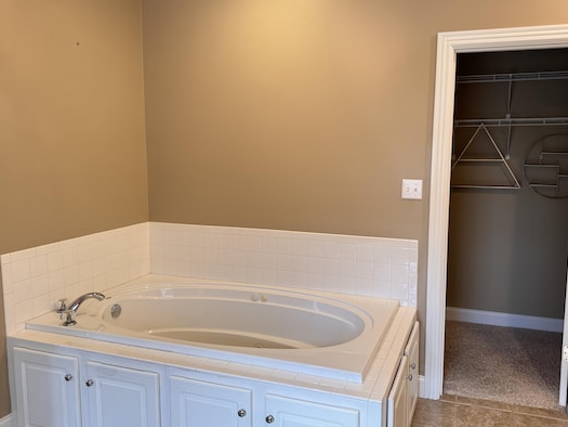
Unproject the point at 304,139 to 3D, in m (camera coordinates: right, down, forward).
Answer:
(0.13, -0.48, 2.91)

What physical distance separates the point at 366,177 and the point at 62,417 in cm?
208

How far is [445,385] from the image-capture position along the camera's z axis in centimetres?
292

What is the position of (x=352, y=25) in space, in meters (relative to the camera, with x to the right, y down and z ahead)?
(0.41, -1.14, 2.69)

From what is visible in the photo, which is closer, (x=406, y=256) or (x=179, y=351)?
(x=179, y=351)

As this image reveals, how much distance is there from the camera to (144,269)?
3390 millimetres

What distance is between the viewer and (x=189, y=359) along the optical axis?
2.12 metres

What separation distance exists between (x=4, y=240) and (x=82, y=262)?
0.54 meters

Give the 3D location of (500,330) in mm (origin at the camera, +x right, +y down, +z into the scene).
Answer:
(1852, 994, 3815)

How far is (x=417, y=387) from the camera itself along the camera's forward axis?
267cm

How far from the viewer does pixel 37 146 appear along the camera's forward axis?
2.50m

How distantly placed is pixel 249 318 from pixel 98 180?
1.30 metres

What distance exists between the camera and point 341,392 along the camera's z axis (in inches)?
70.7

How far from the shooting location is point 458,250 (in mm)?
3988

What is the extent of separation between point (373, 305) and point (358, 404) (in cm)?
100

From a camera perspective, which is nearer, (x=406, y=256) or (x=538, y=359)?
(x=406, y=256)

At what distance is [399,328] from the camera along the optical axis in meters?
2.43

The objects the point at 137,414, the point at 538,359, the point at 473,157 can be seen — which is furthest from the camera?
the point at 473,157

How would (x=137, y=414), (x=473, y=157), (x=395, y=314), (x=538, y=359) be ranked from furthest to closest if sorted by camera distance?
1. (x=473, y=157)
2. (x=538, y=359)
3. (x=395, y=314)
4. (x=137, y=414)

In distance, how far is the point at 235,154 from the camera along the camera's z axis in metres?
3.09

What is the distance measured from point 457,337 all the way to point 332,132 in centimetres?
207

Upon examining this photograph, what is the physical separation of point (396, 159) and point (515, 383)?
5.48ft

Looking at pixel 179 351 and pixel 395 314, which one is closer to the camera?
pixel 179 351
